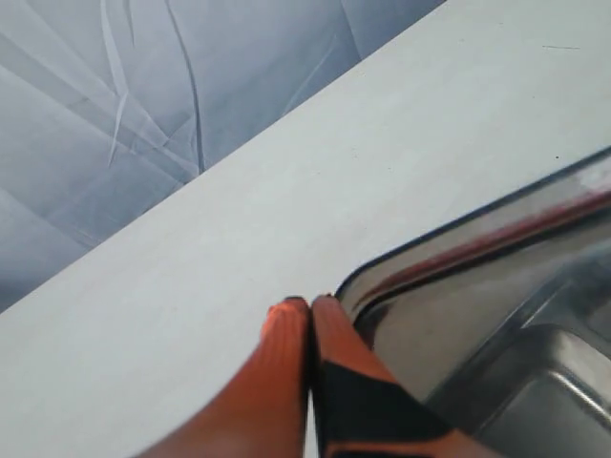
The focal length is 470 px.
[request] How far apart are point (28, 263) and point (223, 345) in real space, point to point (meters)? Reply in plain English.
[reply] Point (28, 263) and point (223, 345) are 0.328 m apart.
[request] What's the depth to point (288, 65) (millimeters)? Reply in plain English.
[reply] The distance between the lens and point (288, 65) is 547 mm.
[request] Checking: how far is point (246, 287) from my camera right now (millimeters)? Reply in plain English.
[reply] Point (246, 287) has a depth from the camera of 375 mm.
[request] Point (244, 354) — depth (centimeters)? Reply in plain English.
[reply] The camera is separated from point (244, 354) by 34.2 cm.
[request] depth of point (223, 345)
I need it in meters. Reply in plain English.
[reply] The distance from the camera to point (223, 345) is 0.352 m.
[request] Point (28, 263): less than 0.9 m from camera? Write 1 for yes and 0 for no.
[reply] 1
